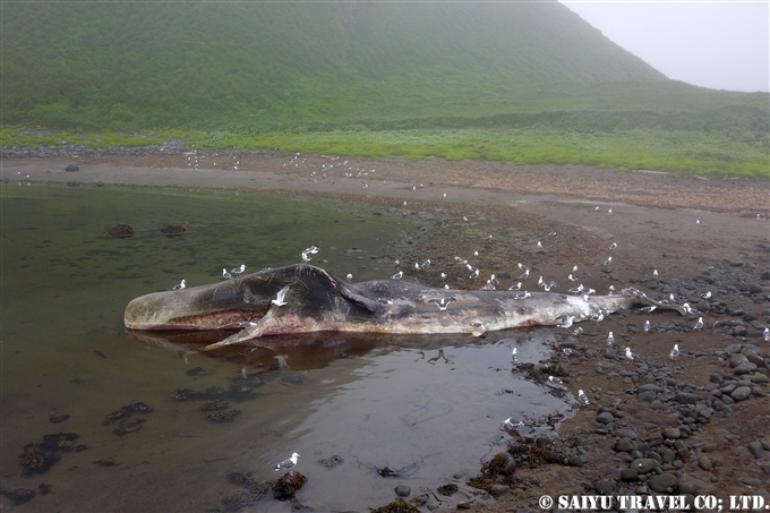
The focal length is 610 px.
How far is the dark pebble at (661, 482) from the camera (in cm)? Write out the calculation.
Opposite edges: (648, 482), (678, 482)
Real size ≈ 31.2 cm
Size in the image = 678 - 648 = 30 px
Distance = focal length × real size / size in the image = 610 × 31.2 / 30 = 634.4 cm
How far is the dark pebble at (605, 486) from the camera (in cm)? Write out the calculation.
Opposite edges: (593, 488), (616, 485)
Real size ≈ 24.8 cm
Size in the image = √((616 - 593)² + (488 - 485)²) = 23 px
Distance = focal length × real size / size in the image = 610 × 24.8 / 23 = 657.7 cm
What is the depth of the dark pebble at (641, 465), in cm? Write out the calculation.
Opposite edges: (628, 465), (656, 465)
Real size ≈ 30.3 cm
Size in the image = 656 - 628 = 28 px
Distance = focal length × real size / size in the image = 610 × 30.3 / 28 = 660.1 cm
